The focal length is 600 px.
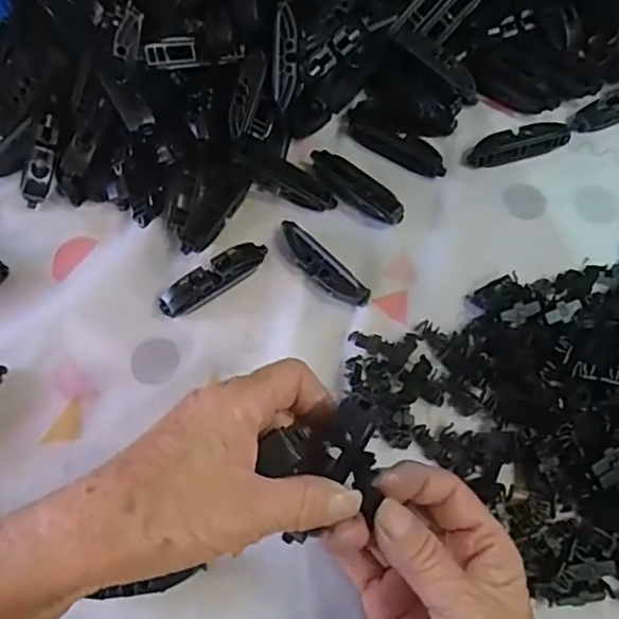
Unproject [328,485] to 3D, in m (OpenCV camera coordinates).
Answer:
(0.008, 0.076, 0.259)

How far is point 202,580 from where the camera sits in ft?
1.106

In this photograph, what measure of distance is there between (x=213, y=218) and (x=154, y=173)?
0.185ft

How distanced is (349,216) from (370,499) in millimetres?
226

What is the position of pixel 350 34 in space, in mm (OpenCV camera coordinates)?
(31, -208, 458)

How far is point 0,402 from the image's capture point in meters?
0.382

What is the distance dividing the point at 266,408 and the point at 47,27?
357 millimetres

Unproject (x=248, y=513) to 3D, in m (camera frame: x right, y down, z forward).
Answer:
(-0.024, 0.080, 0.236)

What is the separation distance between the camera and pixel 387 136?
18.02 inches

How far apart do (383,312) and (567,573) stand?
0.186 meters

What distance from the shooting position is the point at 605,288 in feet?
1.335

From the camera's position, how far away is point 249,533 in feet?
0.771

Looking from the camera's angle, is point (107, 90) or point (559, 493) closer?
point (559, 493)

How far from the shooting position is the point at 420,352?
1.292ft

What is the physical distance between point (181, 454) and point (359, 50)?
1.152 feet

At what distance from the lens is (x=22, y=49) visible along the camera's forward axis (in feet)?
1.490

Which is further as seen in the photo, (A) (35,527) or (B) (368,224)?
(B) (368,224)

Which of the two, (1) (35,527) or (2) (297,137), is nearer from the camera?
(1) (35,527)

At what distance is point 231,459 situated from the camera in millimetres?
241

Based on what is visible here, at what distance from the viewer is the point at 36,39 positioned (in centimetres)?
44.8

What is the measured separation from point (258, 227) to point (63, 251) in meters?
0.139

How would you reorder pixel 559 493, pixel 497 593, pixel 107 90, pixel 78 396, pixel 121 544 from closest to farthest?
pixel 121 544
pixel 497 593
pixel 559 493
pixel 78 396
pixel 107 90

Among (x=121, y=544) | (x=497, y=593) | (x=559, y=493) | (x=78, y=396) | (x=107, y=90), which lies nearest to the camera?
(x=121, y=544)
